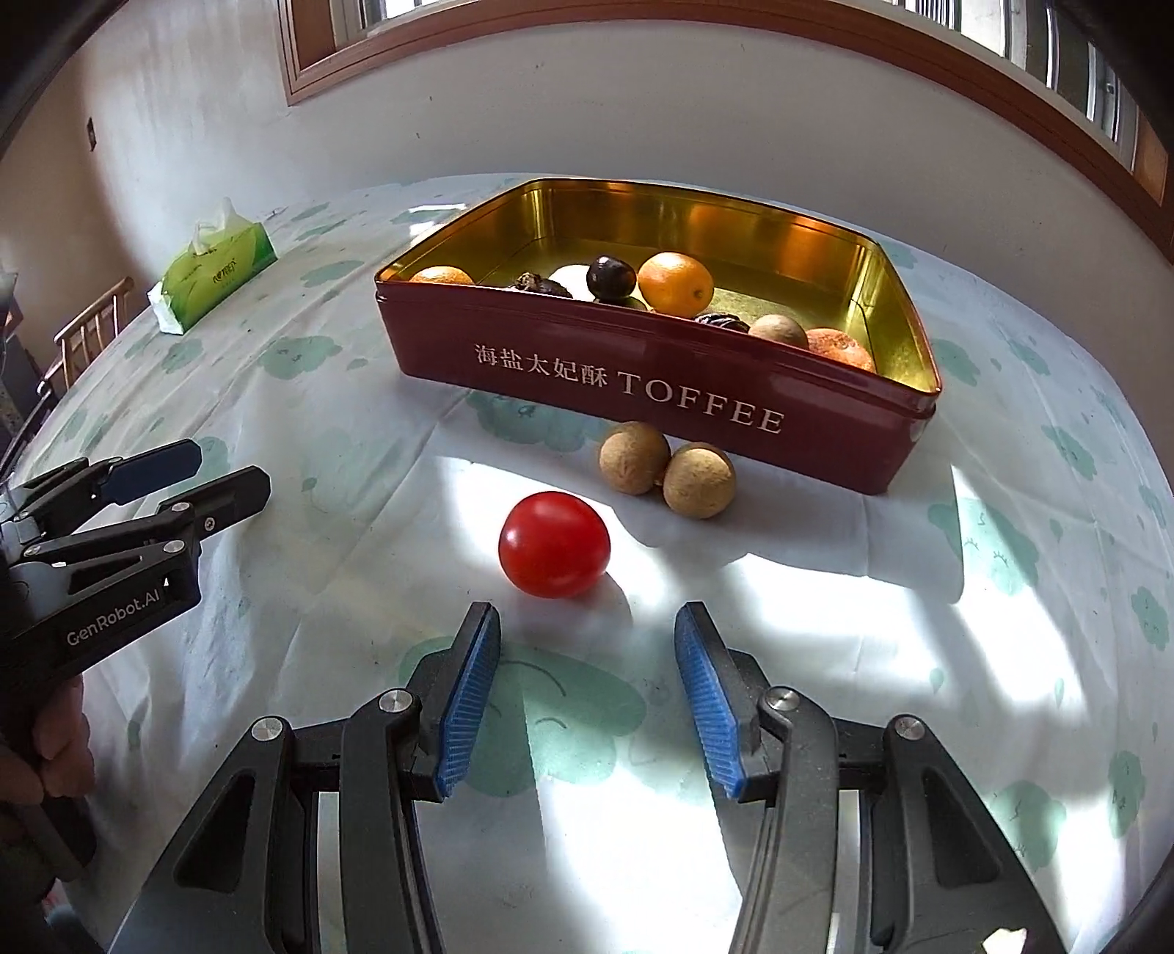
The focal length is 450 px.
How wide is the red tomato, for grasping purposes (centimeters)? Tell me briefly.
About 3.1 centimeters across.

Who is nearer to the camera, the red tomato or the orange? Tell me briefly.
The red tomato is closer.

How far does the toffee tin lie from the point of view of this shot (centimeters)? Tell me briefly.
I'd estimate 15.7 centimeters.

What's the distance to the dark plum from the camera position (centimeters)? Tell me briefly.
I'd say 22.0 centimeters.

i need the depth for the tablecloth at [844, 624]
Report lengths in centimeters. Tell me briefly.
12.2 centimeters from the camera.

